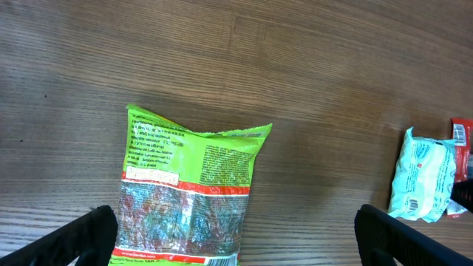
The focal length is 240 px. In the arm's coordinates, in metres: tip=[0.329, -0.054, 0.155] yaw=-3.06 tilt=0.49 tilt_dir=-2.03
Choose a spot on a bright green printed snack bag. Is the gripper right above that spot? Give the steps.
Bright green printed snack bag: pixel (188, 167)
Going straight down, the gripper lands at: (196, 163)
Gap right in the image ≈ -0.008 m
Gap up in the image ≈ -0.004 m
Image right, in the arm's axes = (cos(yaw), sin(yaw)) = (cos(-3.06), sin(-3.06)) = (-0.997, -0.082)
Image up, in the arm's axes = (-sin(yaw), cos(yaw)) = (0.082, -0.997)
Move = gap right × image right + gap up × image up = -0.008 × (-0.997, -0.082) + (-0.004) × (0.082, -0.997) = (0.008, 0.005) m
New position = tip + move = (0.329, -0.054) + (0.008, 0.005) = (0.337, -0.049) m
Length of the move = √(0.008² + 0.005²) = 0.009 m
Lined up (within 0.02 m)? 0.009 < 0.02, so yes
